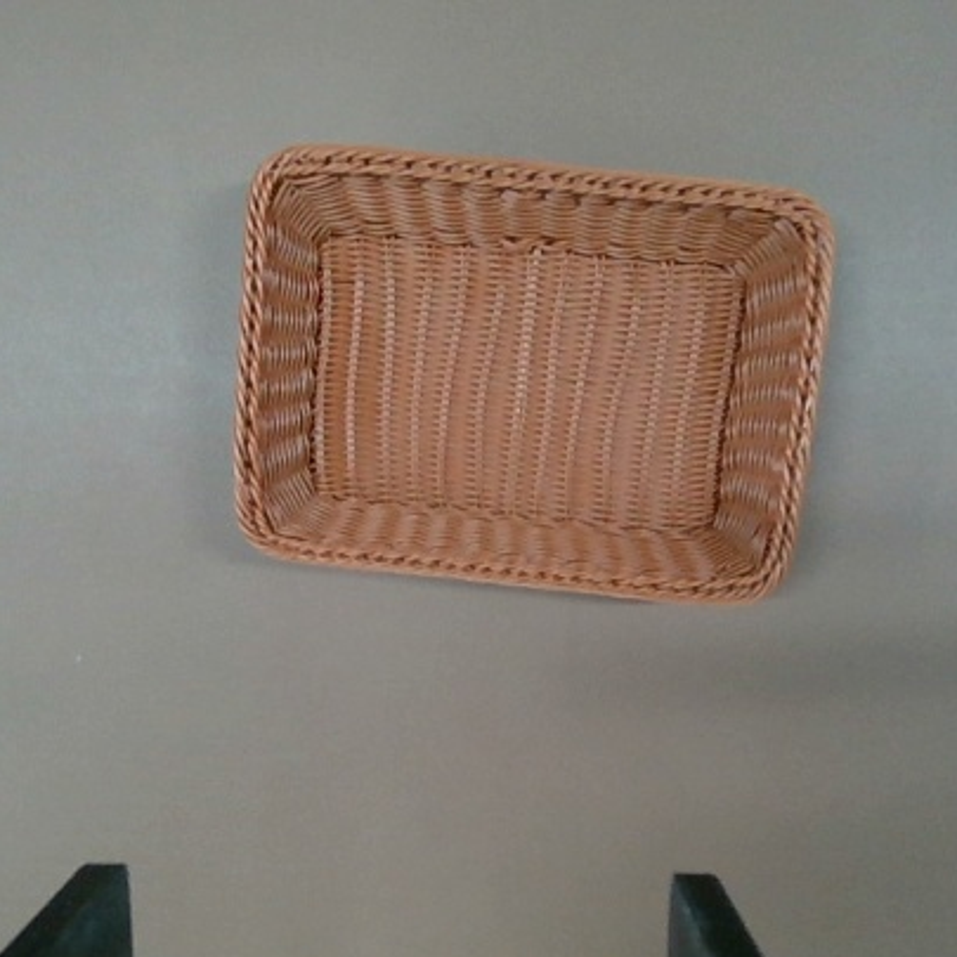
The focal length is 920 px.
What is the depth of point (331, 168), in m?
0.531
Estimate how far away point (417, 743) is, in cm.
64.9
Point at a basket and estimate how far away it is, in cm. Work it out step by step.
Position in the image: (537, 376)
Edge pixels: (242, 346), (813, 403)
Apparent size = sqrt((813 - 242)^2 + (403 - 346)^2) = 574 px
Actual size: about 34.1 cm
Depth = focal length * actual size / apparent size = 920 * 34.1 / 574 = 54.7 cm
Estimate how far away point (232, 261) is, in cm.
59.6
